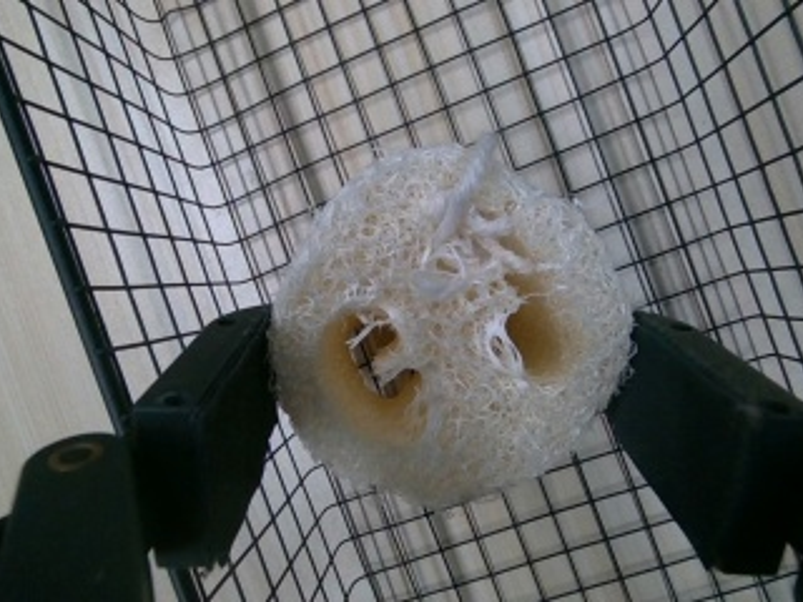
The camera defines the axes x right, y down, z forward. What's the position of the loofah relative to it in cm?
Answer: [0.9, 0.4, 7.5]
